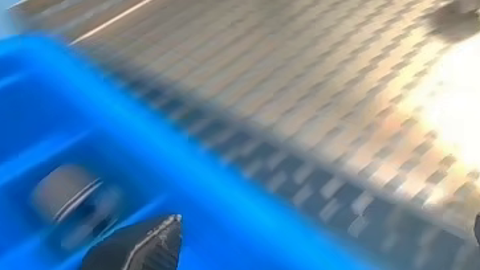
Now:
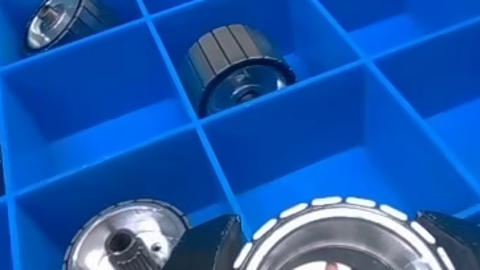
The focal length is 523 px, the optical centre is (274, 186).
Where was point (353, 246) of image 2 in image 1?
out of view
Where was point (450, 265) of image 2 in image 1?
out of view
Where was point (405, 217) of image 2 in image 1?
out of view
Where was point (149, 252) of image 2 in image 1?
out of view
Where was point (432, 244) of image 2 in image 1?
out of view
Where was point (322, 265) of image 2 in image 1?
out of view
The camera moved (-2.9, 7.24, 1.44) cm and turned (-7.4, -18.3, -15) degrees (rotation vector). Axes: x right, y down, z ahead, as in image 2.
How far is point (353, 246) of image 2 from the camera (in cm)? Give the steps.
Same point in image 1: out of view, so can't triangulate
Estimated depth ≈ 8.5 cm
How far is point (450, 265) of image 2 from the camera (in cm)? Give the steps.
Same point in image 1: out of view, so can't triangulate
Estimated depth ≈ 8.1 cm
